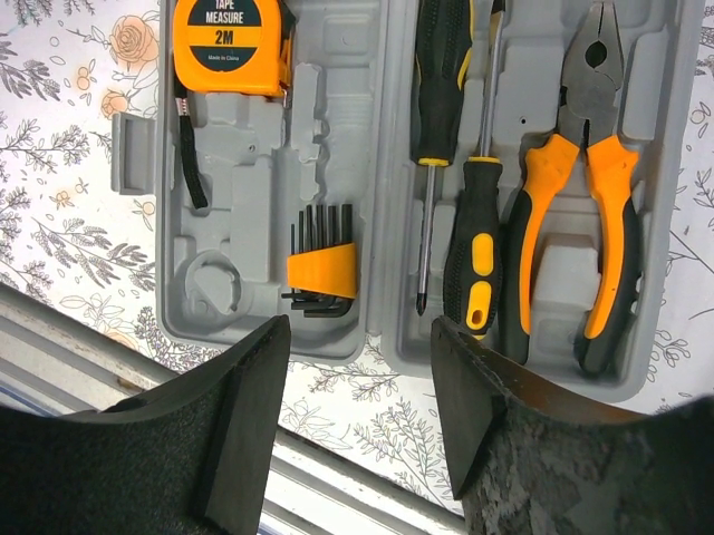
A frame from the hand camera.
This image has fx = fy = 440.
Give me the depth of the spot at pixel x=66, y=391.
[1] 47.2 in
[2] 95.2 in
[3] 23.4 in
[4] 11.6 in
[4]
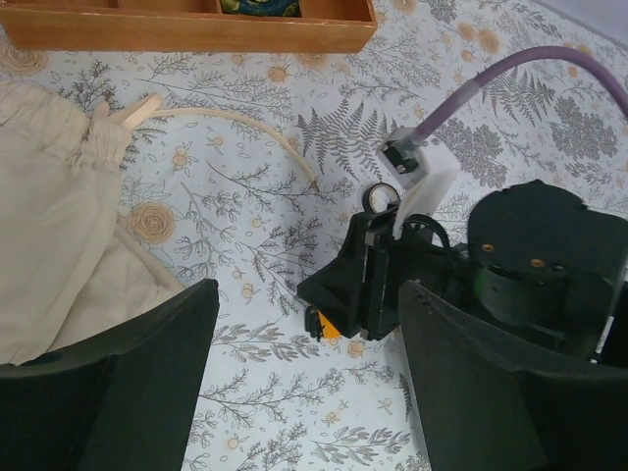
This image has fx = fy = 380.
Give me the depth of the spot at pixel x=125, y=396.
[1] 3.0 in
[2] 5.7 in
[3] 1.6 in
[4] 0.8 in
[1]
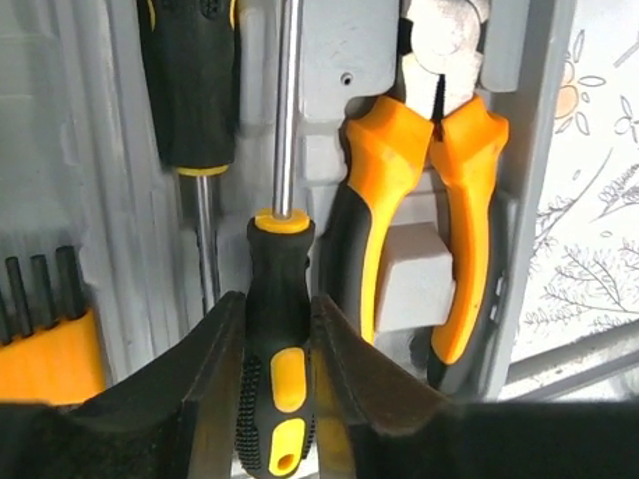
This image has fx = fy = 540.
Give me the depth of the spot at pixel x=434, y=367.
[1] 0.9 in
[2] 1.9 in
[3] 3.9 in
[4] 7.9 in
[4]
